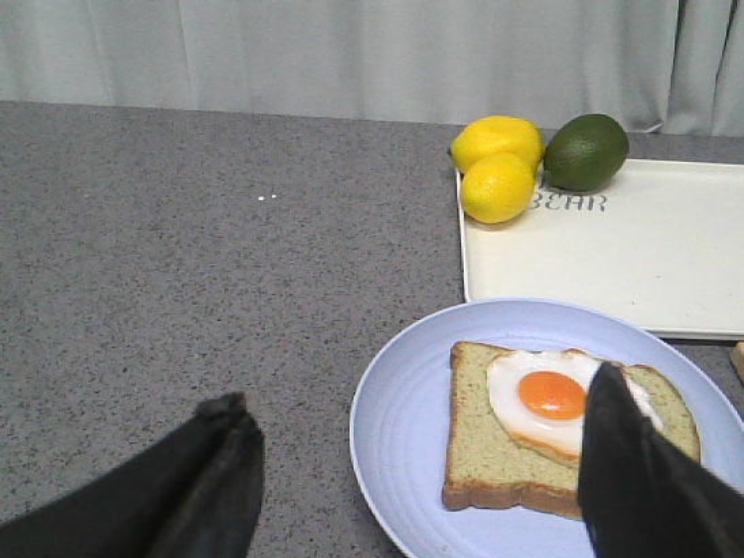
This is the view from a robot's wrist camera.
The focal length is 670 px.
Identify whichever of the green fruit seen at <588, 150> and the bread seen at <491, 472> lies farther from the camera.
the green fruit

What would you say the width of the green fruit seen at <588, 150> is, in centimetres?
8.1 centimetres

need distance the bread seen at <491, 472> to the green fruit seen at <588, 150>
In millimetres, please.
355 millimetres

